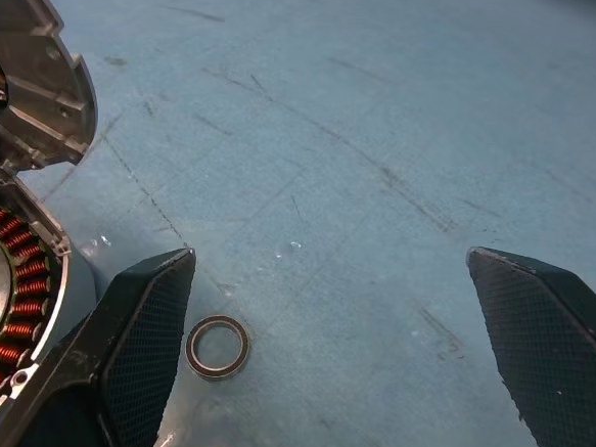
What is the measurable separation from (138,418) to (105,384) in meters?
0.015

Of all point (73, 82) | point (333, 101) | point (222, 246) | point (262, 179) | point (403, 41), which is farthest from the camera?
point (403, 41)

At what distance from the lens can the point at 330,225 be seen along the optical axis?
0.168m

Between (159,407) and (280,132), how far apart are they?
143mm

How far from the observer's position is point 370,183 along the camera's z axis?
18.5cm

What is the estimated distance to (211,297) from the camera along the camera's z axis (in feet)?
0.471

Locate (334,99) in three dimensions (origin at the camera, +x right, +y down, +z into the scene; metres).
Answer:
(0.020, -0.067, 0.216)

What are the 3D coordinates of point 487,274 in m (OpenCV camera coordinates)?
(0.044, 0.012, 0.095)

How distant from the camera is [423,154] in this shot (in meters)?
0.200

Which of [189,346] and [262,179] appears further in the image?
[262,179]

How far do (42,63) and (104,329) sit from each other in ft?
0.240

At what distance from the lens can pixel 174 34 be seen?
233 mm

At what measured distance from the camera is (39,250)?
0.116 meters

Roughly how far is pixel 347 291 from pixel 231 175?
7.1 cm

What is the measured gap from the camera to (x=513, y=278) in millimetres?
85

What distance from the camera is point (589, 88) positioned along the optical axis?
0.830ft

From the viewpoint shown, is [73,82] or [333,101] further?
[333,101]
